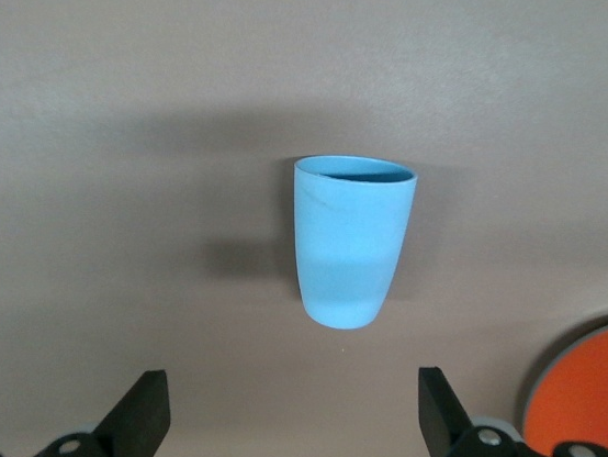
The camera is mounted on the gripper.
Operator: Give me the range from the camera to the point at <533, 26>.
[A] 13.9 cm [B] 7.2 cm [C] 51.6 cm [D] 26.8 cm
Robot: D
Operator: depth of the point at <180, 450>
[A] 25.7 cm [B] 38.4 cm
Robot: B
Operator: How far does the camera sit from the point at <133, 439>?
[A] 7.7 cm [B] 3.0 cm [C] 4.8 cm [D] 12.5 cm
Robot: D
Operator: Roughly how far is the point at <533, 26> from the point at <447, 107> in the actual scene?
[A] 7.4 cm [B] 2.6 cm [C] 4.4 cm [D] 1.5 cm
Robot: A
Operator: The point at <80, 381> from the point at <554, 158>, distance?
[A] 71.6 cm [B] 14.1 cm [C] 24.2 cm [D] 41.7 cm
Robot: D
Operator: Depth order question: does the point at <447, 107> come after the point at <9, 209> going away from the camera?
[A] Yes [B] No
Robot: B
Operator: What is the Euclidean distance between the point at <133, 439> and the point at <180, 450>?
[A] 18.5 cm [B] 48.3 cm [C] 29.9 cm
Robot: C
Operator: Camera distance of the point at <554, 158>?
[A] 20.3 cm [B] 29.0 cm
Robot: B
